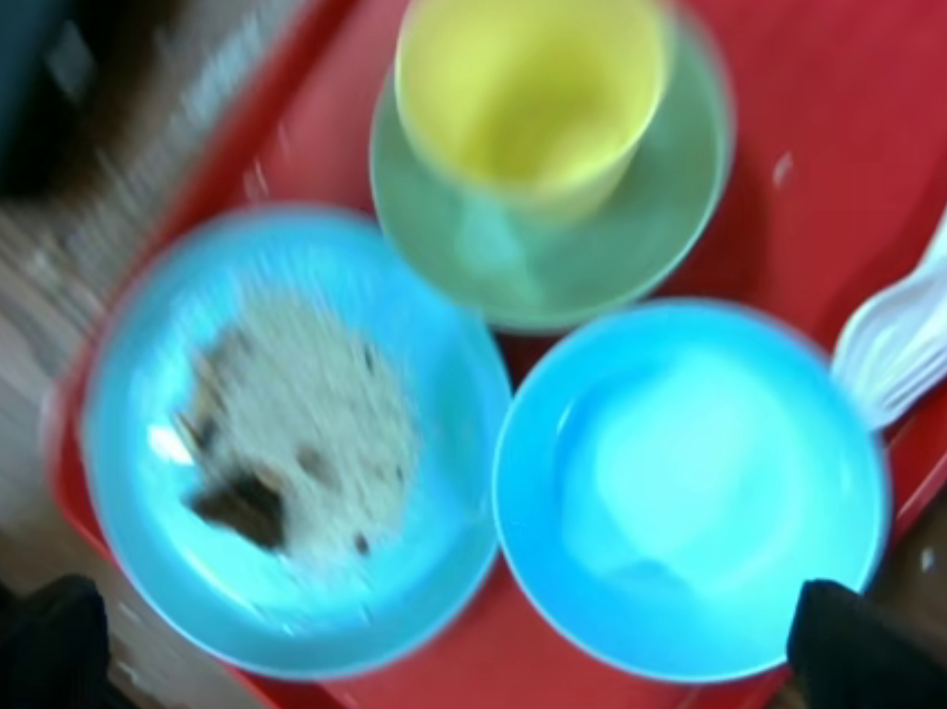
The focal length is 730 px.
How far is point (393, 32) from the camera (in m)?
0.303
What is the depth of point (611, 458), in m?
0.276
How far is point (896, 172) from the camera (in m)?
0.257
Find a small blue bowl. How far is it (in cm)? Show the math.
Position in the image: (689, 484)
Endpoints: (536, 605), (833, 382)
Size in the image = √((833 − 536)² + (605 − 382)²) = 371 px
Actual size ≈ 12.5 cm
Depth = focal length × actual size / size in the image = 730 × 12.5 / 371 = 24.6 cm
